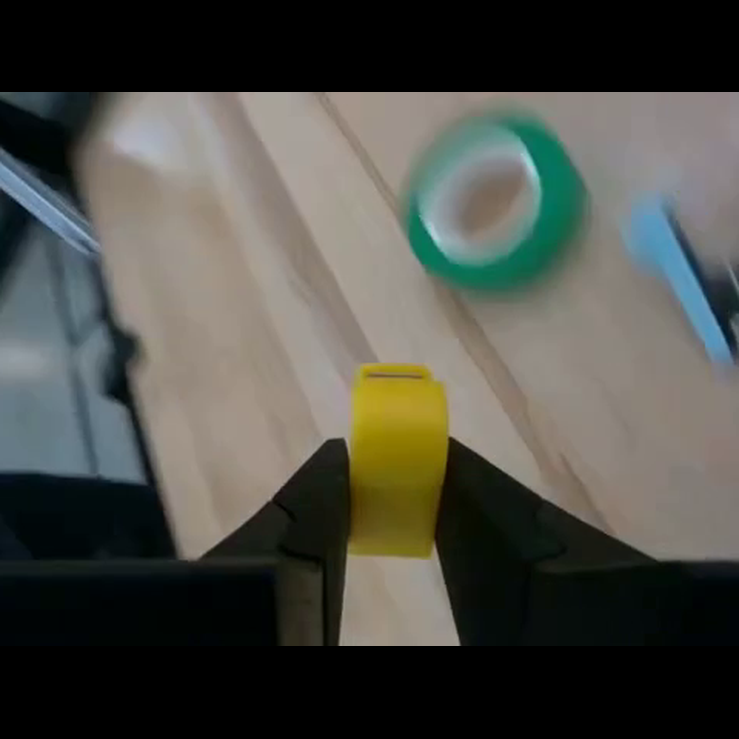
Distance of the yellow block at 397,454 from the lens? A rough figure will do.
9 centimeters.
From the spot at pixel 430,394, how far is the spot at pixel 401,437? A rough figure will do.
1 centimeter.
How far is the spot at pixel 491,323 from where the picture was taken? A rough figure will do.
20 centimeters.
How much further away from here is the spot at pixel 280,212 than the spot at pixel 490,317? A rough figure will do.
8 centimeters.
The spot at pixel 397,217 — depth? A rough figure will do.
23 centimeters.
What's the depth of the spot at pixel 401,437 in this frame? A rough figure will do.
9 centimeters.
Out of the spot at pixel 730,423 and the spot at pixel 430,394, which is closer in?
The spot at pixel 430,394.
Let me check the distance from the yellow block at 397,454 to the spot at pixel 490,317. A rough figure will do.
13 centimeters.
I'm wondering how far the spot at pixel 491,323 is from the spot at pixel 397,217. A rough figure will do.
7 centimeters.
